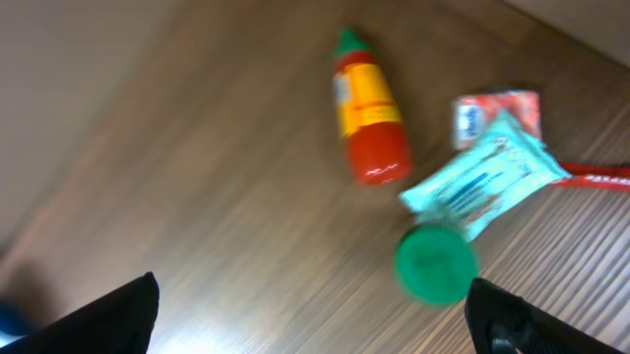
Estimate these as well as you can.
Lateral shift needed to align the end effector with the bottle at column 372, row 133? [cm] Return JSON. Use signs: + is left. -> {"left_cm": -6}
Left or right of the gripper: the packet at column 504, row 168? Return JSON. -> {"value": "right"}
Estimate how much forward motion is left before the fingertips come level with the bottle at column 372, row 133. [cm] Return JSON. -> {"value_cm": 25}
